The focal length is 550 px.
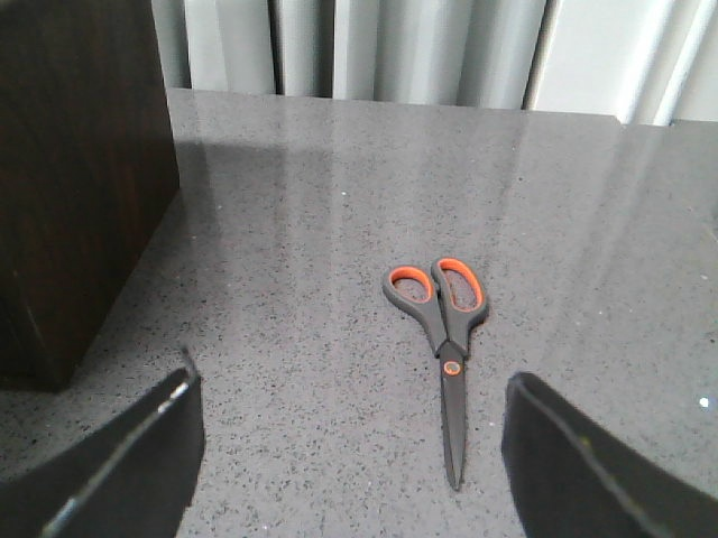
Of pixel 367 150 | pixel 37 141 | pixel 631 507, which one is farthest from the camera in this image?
pixel 367 150

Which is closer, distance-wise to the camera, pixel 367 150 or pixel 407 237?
pixel 407 237

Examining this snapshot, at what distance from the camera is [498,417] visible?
0.34 meters

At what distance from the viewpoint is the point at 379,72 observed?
0.73m

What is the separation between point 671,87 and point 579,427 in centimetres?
72.0

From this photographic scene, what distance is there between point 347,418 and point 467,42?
54.3 cm

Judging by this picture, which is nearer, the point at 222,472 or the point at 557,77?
the point at 222,472

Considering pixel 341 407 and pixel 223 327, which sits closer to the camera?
pixel 341 407

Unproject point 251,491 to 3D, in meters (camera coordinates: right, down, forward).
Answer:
(-0.059, 0.124, 0.292)

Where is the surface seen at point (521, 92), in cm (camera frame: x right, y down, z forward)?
(20.7, -21.6, 72.2)

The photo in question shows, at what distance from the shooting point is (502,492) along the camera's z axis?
0.980 ft

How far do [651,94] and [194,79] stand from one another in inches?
22.92

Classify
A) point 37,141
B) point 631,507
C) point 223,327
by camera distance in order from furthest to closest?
point 223,327, point 37,141, point 631,507

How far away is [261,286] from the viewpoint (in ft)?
1.39

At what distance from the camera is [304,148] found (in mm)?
610

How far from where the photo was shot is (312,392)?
345mm

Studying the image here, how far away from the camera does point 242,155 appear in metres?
0.59

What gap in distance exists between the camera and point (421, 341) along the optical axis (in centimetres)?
38.6

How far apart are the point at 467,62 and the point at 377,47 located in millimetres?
119

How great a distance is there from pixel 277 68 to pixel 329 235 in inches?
13.43

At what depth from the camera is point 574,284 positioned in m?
0.45

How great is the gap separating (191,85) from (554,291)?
1.786 feet

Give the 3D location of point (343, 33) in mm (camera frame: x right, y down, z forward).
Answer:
(-23, -271, 666)
